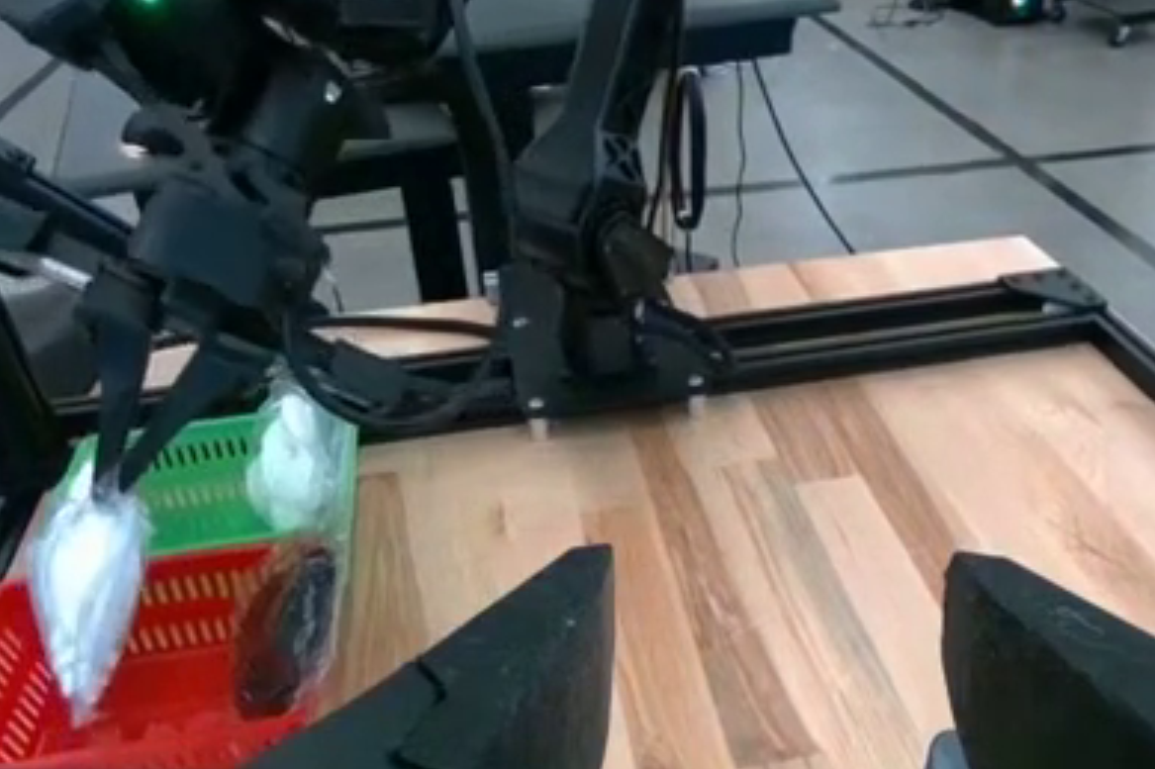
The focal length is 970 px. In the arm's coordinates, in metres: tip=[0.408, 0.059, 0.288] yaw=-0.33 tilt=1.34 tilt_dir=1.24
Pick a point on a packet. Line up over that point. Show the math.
Packet: at (87, 577)
Going straight down, the gripper lands: below the image
Gap right in the image ≈ -0.238 m
Gap up in the image ≈ 0.183 m
Image right, in the arm's axes = (cos(yaw), sin(yaw)) = (cos(-0.33), sin(-0.33)) = (0.946, -0.324)
Image up, in the arm's axes = (-sin(yaw), cos(yaw)) = (0.324, 0.946)
Move = gap right × image right + gap up × image up = -0.238 × (0.946, -0.324) + 0.183 × (0.324, 0.946) = (-0.166, 0.250) m
New position = tip + move = (0.408, 0.059) + (-0.166, 0.250) = (0.242, 0.309) m
Length of the move = √((-0.166)² + 0.250²) = 0.300 m
Lined up before moving (within 0.02 m)? 0.300 ≥ 0.02, so no
